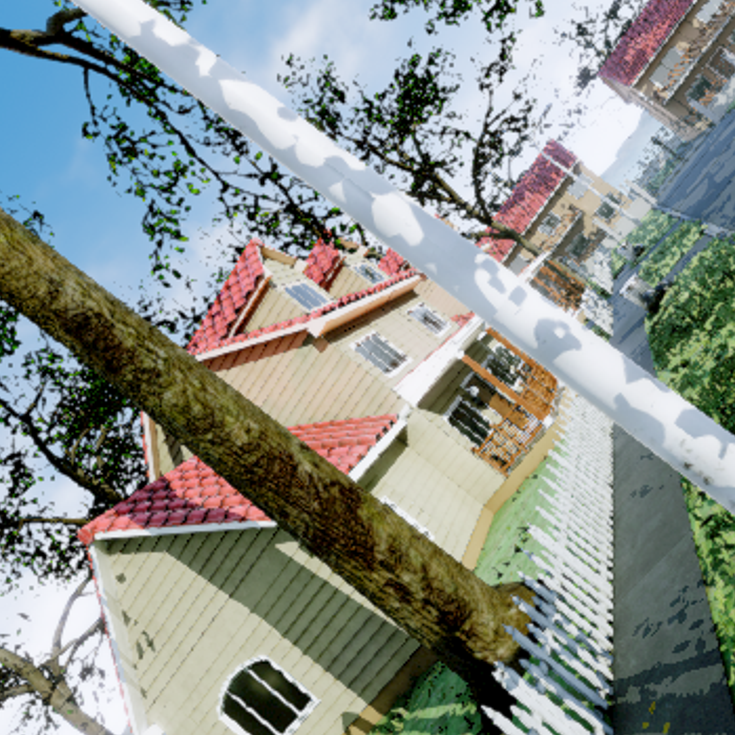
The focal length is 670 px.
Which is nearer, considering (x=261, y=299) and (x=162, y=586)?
(x=162, y=586)

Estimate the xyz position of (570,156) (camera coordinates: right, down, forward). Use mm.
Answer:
(17126, -17837, 54135)

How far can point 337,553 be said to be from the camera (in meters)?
8.30

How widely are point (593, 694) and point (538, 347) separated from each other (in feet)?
13.7

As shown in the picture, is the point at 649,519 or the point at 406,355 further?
the point at 406,355

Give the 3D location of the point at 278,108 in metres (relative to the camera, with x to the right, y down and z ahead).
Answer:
(-0.40, -1.21, 3.11)

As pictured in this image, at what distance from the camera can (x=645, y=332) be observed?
15.3m

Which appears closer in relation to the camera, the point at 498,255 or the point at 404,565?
the point at 404,565

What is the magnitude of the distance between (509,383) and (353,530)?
14.7 m

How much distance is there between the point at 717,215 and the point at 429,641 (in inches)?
611

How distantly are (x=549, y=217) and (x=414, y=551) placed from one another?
5213 centimetres

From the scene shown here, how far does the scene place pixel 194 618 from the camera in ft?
45.1

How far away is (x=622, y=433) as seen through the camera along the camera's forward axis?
1123 centimetres

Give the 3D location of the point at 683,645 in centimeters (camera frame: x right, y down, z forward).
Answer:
(256, 222, 531)

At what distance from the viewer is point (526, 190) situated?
5872 centimetres

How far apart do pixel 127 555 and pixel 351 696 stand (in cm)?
512

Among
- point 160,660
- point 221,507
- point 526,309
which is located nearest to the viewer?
point 526,309

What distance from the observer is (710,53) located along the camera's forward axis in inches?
1906

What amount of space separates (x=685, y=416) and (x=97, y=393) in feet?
115

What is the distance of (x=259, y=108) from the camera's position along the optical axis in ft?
10.2

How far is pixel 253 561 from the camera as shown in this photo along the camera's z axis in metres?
12.9

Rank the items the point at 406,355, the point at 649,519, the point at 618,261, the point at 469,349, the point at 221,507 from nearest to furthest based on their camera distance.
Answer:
the point at 649,519 < the point at 221,507 < the point at 406,355 < the point at 469,349 < the point at 618,261

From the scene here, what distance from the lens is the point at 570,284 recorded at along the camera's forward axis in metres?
33.7
